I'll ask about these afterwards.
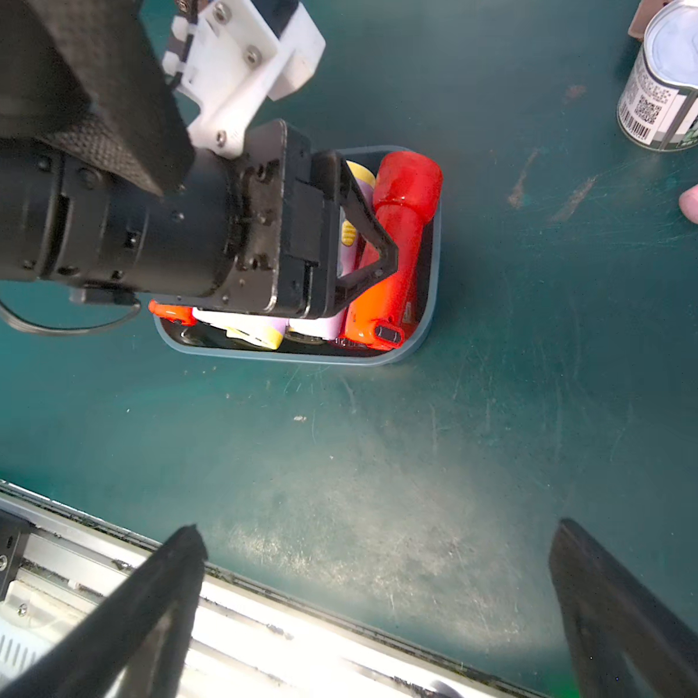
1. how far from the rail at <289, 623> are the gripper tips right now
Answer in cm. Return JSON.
{"value_cm": 28}
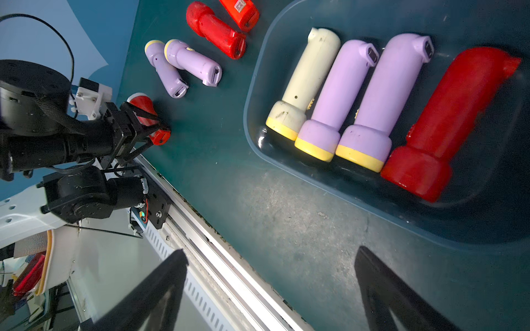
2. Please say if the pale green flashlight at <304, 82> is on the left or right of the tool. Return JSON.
{"value": "right"}
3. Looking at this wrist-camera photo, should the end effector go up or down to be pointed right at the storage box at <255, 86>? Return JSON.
{"value": "up"}
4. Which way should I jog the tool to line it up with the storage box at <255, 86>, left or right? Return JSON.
{"value": "left"}
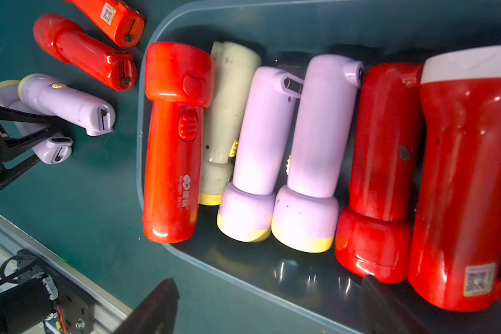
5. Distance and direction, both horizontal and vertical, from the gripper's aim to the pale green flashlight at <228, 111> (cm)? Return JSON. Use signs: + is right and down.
{"right_cm": -3, "down_cm": -4}
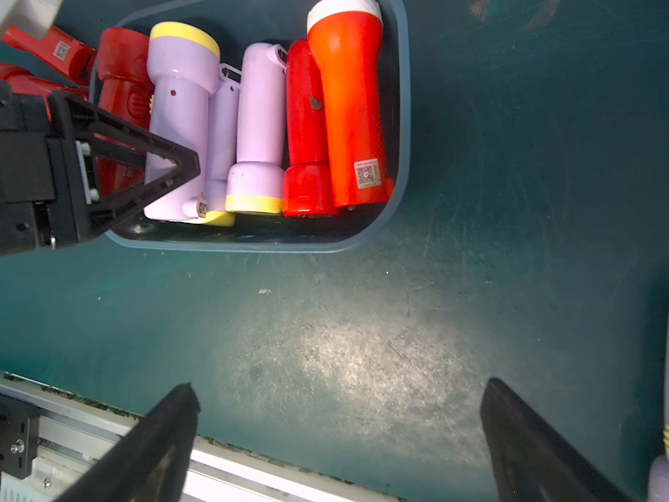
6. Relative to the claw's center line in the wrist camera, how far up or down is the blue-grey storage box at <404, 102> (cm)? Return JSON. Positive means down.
{"down_cm": -7}
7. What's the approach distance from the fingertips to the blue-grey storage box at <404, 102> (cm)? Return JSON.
{"value_cm": 13}
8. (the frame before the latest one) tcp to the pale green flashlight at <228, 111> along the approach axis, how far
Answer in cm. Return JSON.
{"value_cm": 11}
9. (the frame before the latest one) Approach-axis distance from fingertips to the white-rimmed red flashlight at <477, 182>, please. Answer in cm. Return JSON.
{"value_cm": 3}
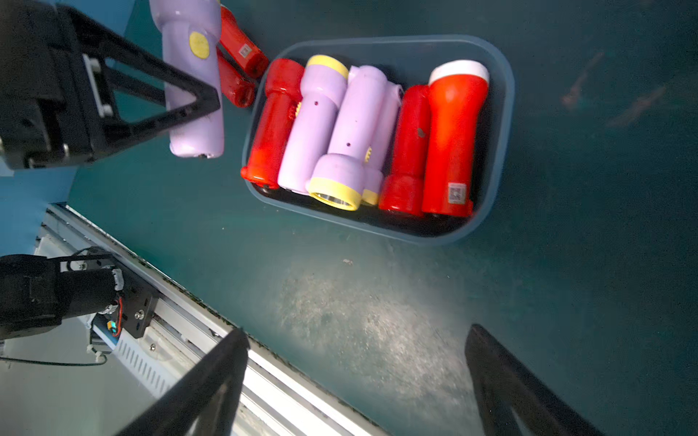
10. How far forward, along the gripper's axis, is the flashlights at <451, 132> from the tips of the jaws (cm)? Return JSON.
{"value_cm": 15}
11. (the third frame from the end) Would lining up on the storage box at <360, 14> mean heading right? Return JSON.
{"value": true}
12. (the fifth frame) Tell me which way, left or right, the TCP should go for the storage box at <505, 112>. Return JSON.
{"value": "right"}
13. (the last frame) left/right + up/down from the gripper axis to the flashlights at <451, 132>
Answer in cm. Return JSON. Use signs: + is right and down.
{"right_cm": 8, "down_cm": -5}
